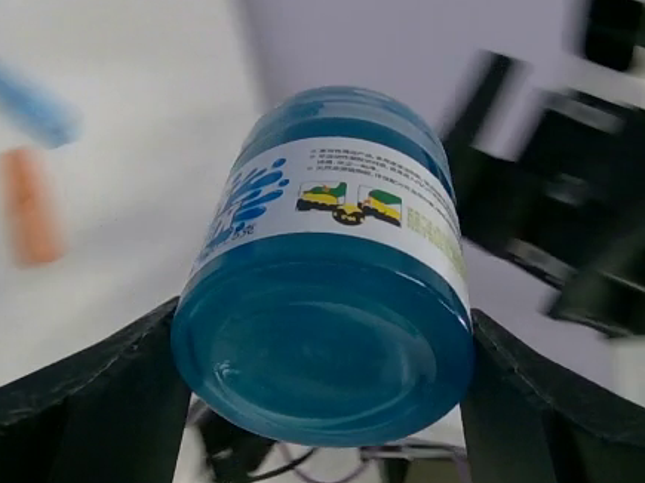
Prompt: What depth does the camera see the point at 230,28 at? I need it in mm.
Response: 844 mm

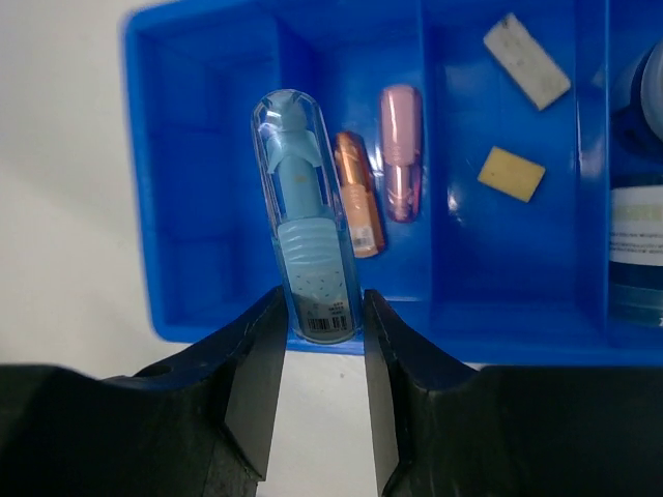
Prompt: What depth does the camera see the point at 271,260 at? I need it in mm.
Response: 313 mm

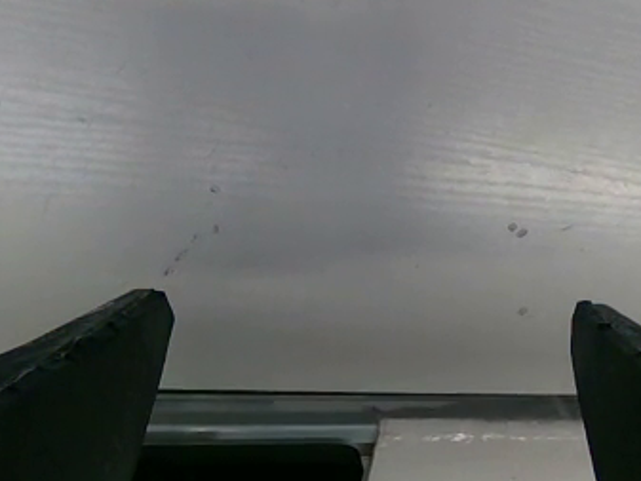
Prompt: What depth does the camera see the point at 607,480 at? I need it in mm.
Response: 120 mm

